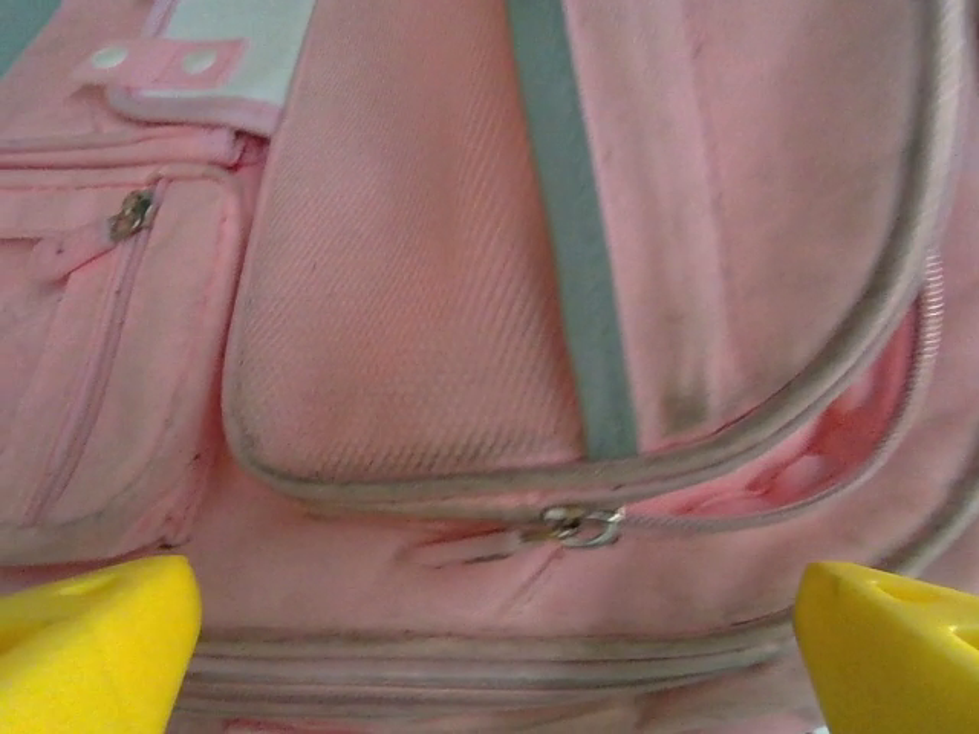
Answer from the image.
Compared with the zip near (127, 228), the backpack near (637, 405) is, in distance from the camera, closer.
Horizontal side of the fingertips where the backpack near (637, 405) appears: right
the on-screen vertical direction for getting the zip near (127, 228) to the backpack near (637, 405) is down
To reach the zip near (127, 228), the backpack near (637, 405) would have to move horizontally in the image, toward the left.
